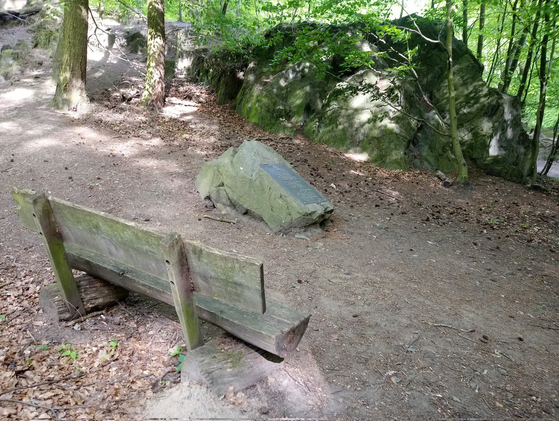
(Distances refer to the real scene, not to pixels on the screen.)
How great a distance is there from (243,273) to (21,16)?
2048 cm

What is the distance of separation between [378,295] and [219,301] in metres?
2.60

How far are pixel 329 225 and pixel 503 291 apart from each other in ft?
9.40

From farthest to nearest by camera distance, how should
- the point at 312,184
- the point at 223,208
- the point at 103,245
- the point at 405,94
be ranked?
the point at 405,94
the point at 312,184
the point at 223,208
the point at 103,245

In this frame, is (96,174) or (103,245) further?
(96,174)

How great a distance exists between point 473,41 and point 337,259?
1759 cm

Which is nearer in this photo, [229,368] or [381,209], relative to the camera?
[229,368]

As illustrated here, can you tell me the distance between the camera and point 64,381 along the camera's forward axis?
111 inches

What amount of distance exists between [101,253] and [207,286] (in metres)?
1.09

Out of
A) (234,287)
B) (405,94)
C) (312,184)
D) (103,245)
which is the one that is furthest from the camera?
(405,94)

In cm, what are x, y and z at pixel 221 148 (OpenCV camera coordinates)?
(-160, -170, 994)

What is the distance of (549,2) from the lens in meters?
7.00

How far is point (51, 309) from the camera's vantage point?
11.5 feet

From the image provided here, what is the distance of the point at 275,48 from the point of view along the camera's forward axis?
1326 centimetres

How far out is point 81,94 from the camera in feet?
33.7

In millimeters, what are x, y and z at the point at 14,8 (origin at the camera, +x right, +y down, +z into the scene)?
(-12113, -9199, 16469)

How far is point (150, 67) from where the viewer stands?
38.0 feet

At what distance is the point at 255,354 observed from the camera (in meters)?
2.79

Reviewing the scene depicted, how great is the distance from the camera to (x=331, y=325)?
3.98 meters

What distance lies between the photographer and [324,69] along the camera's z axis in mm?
10305

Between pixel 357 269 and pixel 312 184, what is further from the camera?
pixel 312 184

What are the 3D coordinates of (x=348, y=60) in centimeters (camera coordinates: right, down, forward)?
(189, -408, 985)

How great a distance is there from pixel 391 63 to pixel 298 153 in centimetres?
496
